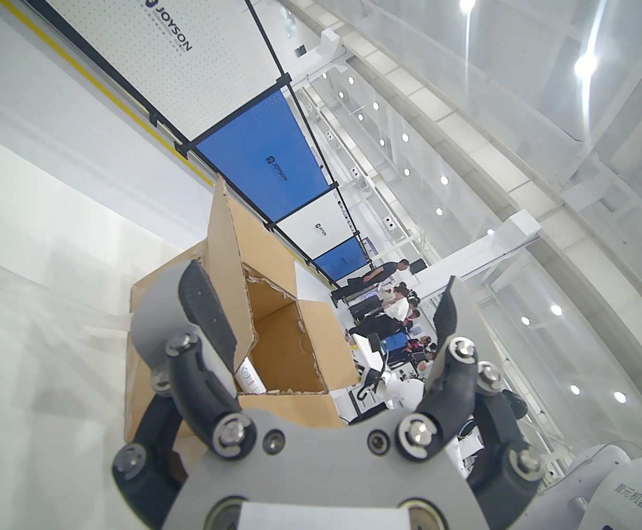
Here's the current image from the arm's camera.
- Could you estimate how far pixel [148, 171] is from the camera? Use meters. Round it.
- 1.72 m
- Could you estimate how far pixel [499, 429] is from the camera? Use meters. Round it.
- 0.07 m
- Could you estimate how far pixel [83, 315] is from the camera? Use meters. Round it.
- 0.32 m
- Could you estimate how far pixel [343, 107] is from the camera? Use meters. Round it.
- 6.79 m
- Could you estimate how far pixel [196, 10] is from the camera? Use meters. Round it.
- 1.57 m
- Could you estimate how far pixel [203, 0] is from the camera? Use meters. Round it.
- 1.54 m
